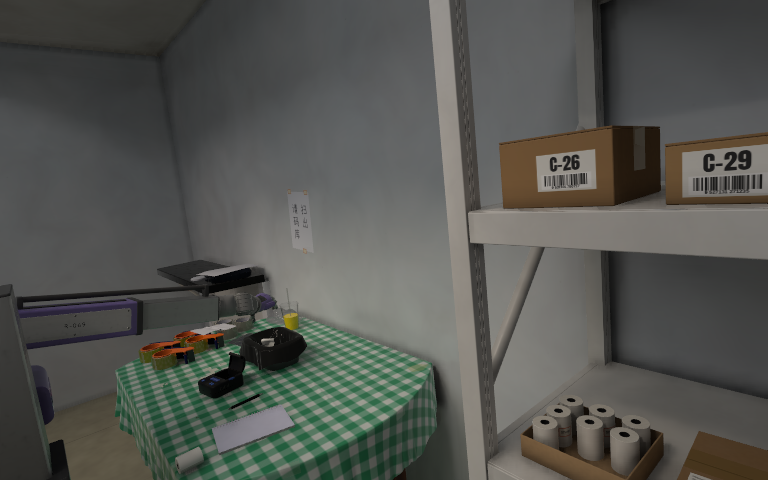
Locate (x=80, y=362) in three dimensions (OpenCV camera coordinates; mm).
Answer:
(-2280, 920, 3204)

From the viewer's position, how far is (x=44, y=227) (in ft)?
9.96

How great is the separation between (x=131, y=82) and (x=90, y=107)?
36.2 cm

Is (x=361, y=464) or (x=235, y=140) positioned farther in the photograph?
(x=235, y=140)

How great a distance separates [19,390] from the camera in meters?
0.80

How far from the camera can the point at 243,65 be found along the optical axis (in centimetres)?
233.3

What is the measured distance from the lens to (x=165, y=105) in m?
3.51

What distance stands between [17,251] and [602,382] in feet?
11.91

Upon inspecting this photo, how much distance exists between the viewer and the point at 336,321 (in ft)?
6.70

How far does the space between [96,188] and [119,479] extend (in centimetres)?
206.7

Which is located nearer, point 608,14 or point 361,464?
point 608,14

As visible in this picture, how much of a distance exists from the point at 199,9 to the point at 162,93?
3.546ft

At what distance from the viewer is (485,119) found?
4.004 ft

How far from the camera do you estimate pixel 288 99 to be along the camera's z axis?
6.666 ft

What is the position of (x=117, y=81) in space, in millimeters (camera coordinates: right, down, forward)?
(-2053, -1221, 3285)

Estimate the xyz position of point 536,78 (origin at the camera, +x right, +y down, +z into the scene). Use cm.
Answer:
(38.8, -41.1, 108.5)

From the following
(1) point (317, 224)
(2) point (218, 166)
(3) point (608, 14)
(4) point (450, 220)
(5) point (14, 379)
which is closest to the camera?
(4) point (450, 220)

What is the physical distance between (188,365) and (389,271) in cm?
92.8

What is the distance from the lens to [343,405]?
1.32 metres

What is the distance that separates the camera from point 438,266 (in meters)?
1.46

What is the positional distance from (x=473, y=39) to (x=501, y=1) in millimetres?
118

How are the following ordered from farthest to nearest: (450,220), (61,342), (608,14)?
(61,342), (608,14), (450,220)

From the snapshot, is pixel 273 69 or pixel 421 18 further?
pixel 273 69
